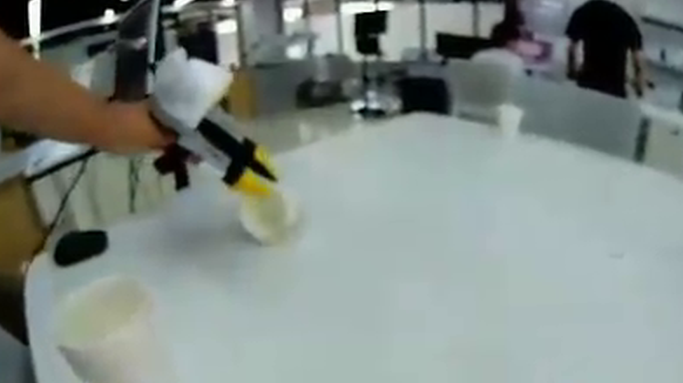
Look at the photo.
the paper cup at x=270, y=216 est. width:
8.0 cm
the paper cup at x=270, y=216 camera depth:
47.2 cm
